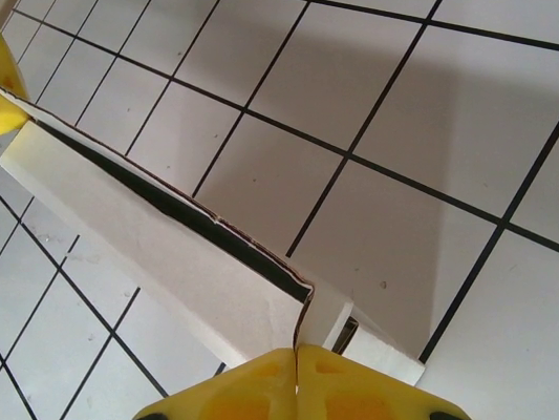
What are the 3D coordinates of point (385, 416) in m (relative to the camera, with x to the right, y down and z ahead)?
(0.017, 0.034, 0.067)

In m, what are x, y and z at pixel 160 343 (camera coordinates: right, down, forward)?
(-0.084, 0.095, 0.294)

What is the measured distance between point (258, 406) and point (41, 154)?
17.5 cm

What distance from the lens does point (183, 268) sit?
129 mm

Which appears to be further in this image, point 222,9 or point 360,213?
point 222,9

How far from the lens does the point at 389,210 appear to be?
24.1cm

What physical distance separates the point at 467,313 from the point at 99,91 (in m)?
0.40

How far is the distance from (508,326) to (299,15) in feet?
0.86

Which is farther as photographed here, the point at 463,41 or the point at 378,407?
the point at 463,41

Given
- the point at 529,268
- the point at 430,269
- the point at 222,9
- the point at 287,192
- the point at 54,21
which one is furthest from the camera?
the point at 54,21

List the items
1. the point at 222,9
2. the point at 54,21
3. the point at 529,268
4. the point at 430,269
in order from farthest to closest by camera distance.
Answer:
the point at 54,21 > the point at 222,9 > the point at 430,269 > the point at 529,268

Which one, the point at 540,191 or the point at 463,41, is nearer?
the point at 540,191

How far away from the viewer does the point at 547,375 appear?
0.594 ft

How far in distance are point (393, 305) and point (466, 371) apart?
4.7cm

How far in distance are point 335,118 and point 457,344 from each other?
158mm

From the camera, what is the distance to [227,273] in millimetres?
122

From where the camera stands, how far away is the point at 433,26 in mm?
262

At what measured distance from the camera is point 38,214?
1.380 feet

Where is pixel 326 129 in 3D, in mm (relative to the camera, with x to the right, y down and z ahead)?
(32, -54, 279)

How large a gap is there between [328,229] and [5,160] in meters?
0.18

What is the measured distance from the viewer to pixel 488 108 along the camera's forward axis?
0.754 feet

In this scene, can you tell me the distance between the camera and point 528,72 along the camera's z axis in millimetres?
225

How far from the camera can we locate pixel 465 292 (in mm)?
208
